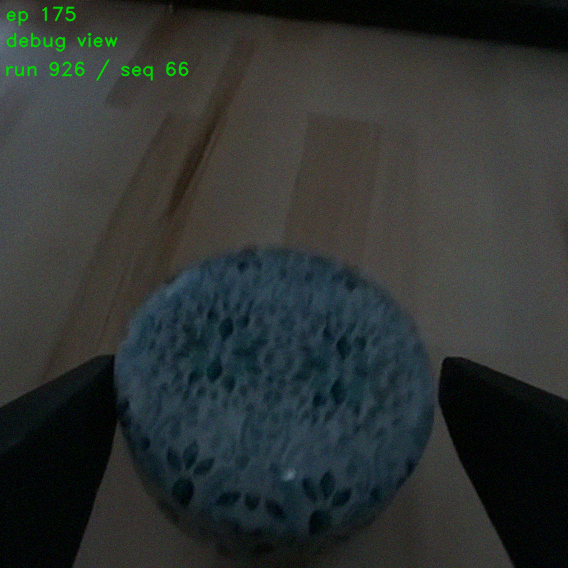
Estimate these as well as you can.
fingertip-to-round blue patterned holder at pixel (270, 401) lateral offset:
Left by 0.004 m.
